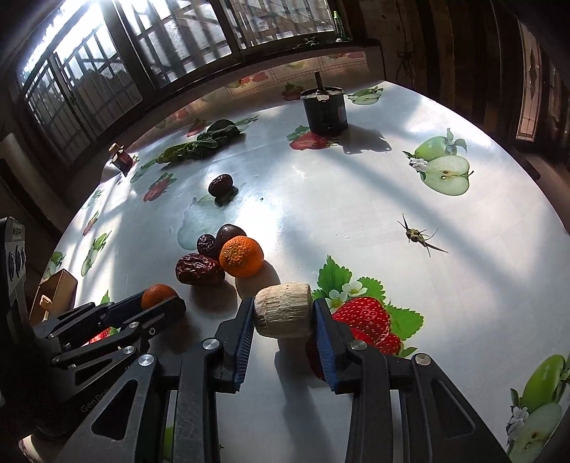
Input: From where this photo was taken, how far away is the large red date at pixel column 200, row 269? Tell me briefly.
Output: 15.1cm or so.
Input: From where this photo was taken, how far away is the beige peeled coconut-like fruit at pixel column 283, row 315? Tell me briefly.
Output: 10.5cm or so.
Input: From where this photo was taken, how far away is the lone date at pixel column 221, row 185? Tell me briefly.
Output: 23.2cm or so.
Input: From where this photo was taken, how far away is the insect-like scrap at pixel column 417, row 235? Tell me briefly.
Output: 14.1cm or so.
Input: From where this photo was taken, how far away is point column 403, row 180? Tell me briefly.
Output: 17.9cm or so.
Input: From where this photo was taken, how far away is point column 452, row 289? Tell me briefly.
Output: 11.0cm or so.
